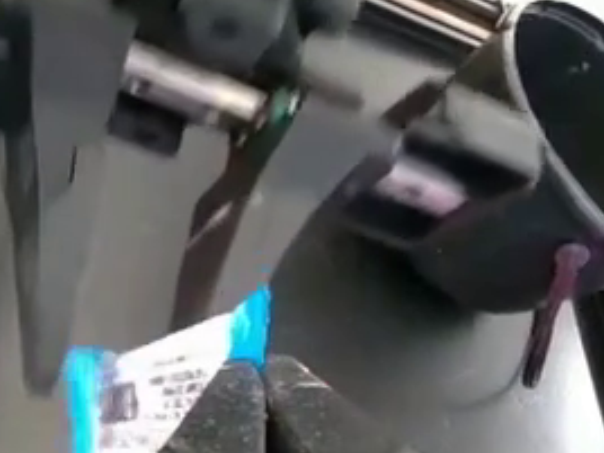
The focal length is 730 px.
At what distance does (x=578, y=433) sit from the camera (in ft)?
1.732

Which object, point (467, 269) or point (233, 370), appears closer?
point (233, 370)

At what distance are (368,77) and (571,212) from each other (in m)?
0.221

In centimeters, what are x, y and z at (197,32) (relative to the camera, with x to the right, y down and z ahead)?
(-2.4, -4.4, 16.7)

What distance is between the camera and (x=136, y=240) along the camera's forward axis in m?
0.387

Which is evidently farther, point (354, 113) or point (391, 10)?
point (391, 10)

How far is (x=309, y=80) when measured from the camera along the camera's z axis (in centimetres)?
17.8

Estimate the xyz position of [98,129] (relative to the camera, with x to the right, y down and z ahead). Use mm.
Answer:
(-41, -20, 145)

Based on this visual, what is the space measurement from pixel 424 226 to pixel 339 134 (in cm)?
7.1

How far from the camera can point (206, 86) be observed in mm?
177

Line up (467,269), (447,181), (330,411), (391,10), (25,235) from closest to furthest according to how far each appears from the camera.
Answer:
(330,411), (25,235), (447,181), (467,269), (391,10)

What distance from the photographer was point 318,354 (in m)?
0.426

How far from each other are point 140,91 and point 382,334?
31.6cm

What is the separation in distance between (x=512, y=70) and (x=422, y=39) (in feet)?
0.778

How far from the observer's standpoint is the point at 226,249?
161mm

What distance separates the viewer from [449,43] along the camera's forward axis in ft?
2.118

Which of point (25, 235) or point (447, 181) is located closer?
point (25, 235)

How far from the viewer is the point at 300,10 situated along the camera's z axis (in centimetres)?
17.7

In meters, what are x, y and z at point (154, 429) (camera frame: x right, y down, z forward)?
(-0.029, 0.040, 0.140)

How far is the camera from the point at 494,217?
0.426m

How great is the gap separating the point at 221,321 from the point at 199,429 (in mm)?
50

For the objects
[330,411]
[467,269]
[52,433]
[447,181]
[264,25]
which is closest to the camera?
[330,411]

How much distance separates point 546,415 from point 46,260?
0.453m
